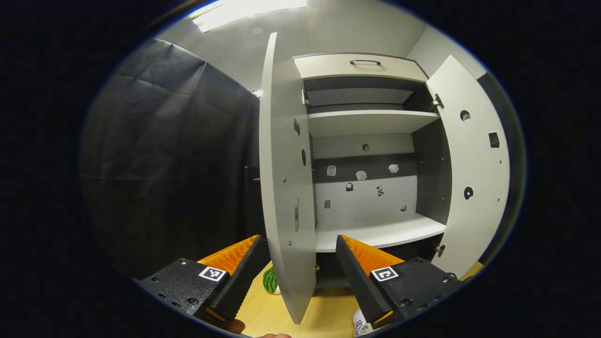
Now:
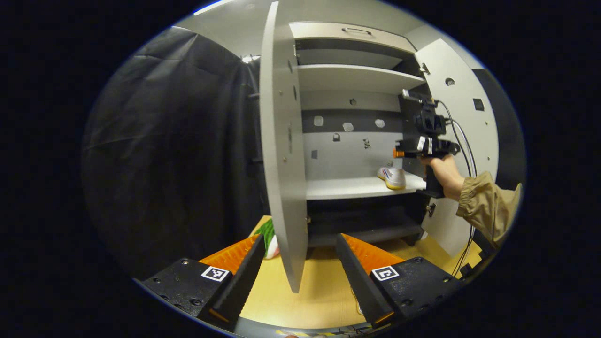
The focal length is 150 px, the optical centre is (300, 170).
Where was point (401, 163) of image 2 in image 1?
[415, 206]
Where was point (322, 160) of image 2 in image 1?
[334, 210]
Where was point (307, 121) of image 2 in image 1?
[320, 171]
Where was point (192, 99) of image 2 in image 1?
[204, 141]
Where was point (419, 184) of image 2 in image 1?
[434, 228]
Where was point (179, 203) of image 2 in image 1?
[191, 241]
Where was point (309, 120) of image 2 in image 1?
[322, 170]
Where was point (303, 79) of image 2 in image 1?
[313, 128]
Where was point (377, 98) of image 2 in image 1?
[390, 141]
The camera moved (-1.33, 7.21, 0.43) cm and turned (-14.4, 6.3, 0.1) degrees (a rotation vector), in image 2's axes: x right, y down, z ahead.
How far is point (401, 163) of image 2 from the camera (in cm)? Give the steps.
Same point in image 1: (415, 206)
Lens distortion: too large to triangulate
Depth ≈ 54.0 cm
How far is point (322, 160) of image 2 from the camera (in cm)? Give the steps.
Same point in image 1: (334, 210)
Lens distortion: too large to triangulate
Depth ≈ 56.9 cm
